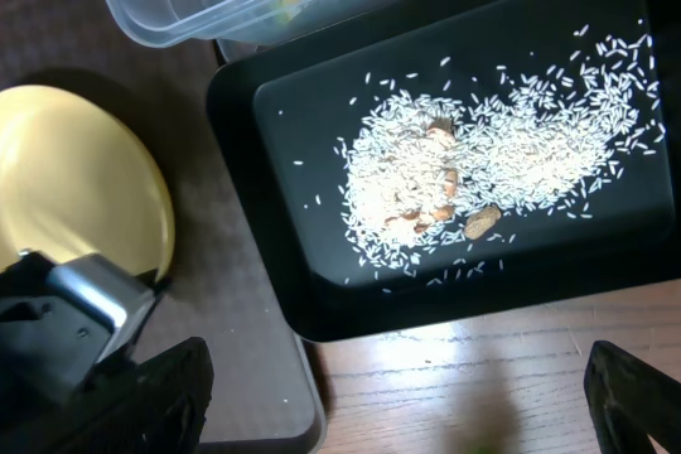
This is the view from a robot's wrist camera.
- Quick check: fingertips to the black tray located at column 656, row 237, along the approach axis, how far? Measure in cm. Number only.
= 16.2
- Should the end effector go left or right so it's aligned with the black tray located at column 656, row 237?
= right
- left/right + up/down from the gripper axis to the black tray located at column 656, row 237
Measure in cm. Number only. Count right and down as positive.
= (16.7, 4.4)
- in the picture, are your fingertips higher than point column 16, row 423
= yes
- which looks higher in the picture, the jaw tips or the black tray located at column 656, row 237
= the black tray located at column 656, row 237
